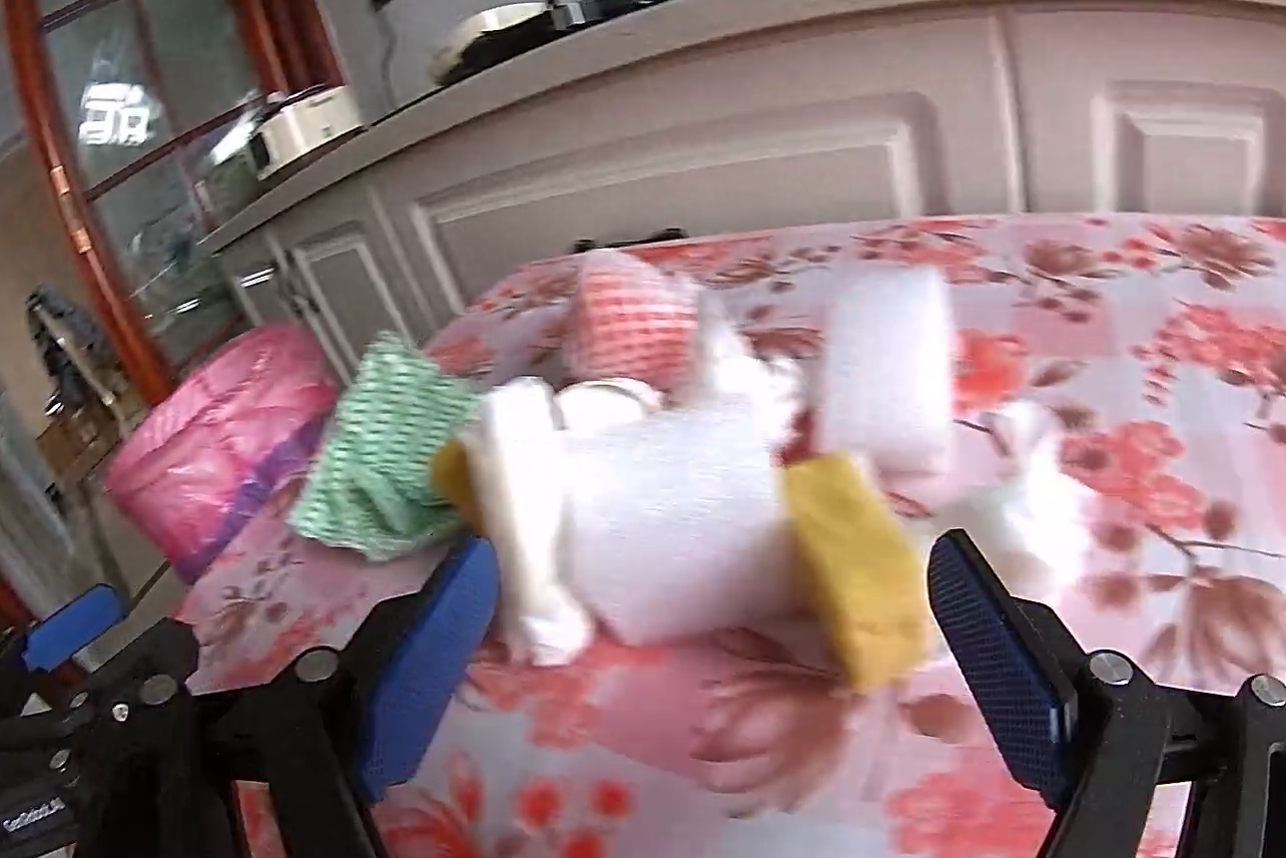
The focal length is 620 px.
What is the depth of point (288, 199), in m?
0.764
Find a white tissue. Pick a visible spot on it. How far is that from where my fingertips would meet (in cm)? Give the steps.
Where the fingertips would meet: pixel (715, 551), depth ≈ 12.9 cm
White tissue: pixel (885, 393), depth ≈ 23.0 cm
Forward = object depth - fingertip depth = 23.0 - 12.9 = 10.1 cm
Right of the fingertips ≈ 6.6 cm
Down from the fingertips ≈ -3.2 cm
Distance = sqrt(forward^2 + right^2 + down^2) = sqrt(10.1^2 + 6.6^2 + (-3.2)^2) = 12.5 cm
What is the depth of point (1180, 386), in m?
0.222
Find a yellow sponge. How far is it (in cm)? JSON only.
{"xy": [863, 569], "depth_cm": 14.6}
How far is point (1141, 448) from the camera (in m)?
0.205
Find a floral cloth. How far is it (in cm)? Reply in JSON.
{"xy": [685, 832], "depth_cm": 14.3}
